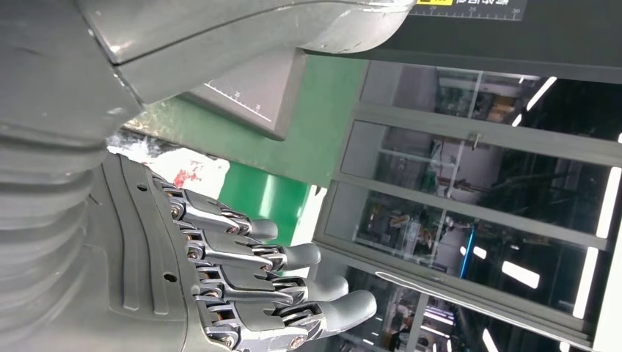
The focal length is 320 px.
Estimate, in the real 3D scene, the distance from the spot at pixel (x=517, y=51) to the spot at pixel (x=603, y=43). 0.073 m.
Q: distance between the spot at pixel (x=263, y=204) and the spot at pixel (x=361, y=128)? 2.192 m.
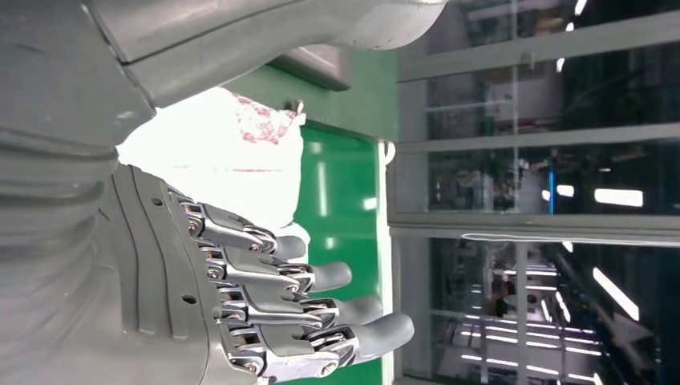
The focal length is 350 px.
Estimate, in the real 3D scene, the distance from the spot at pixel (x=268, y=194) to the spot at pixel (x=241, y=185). 0.046 m.
